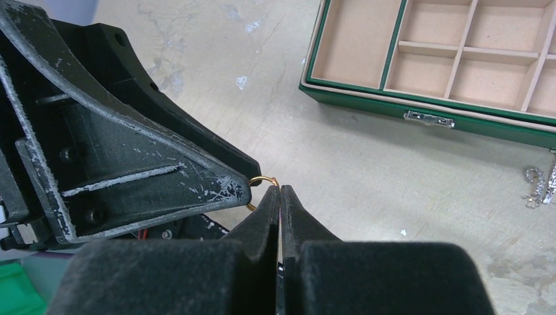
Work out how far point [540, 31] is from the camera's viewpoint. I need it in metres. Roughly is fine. It's roughly 0.20 m from the lens.
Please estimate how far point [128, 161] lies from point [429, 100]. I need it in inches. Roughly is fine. I'd say 8 in.
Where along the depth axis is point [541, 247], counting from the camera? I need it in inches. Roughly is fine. 9 in.
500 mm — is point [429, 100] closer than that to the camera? Yes.
